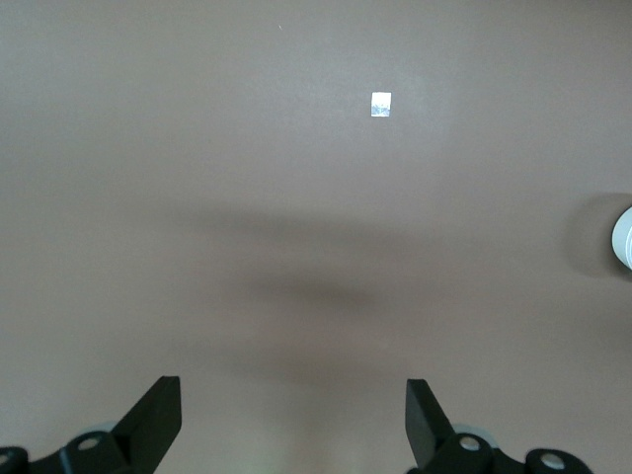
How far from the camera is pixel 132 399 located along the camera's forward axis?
63.9cm

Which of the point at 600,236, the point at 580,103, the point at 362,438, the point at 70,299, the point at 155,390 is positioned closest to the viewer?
the point at 155,390

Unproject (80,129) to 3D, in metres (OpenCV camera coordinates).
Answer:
(-0.333, -0.156, 0.530)

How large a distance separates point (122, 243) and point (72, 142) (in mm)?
156

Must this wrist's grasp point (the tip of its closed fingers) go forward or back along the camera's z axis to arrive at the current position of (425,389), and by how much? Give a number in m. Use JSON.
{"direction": "back", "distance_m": 0.026}

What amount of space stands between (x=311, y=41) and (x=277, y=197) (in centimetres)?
20.7

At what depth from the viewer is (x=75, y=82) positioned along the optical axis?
51.4 centimetres

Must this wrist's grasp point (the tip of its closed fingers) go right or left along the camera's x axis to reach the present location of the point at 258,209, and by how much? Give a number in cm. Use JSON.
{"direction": "left", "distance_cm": 7.6}

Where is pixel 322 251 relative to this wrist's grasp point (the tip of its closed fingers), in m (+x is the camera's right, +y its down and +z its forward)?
(0.015, -0.048, 0.393)

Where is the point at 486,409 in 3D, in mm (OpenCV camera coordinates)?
(269, 270, 610)

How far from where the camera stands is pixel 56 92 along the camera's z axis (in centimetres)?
51.8

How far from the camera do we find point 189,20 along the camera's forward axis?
19.19 inches

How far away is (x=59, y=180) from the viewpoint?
55.0 cm

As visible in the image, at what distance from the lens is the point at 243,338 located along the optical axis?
60.0 cm

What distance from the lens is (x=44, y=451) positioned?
678mm

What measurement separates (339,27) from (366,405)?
21.96 inches

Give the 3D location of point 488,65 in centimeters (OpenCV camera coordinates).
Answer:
(21.6, -22.4, 48.4)

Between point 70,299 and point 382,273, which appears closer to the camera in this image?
point 382,273

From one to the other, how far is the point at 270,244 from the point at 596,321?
49.8cm

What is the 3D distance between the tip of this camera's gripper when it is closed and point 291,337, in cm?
44.1

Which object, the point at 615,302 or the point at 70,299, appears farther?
the point at 70,299

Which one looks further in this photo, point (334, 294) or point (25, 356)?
point (25, 356)

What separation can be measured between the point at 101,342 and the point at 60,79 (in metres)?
0.396

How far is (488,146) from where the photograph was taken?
50.9 cm

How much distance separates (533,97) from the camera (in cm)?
49.1

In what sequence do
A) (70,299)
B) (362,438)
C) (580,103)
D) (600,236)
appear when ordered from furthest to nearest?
(362,438)
(70,299)
(600,236)
(580,103)

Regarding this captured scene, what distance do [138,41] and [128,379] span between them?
51.5cm
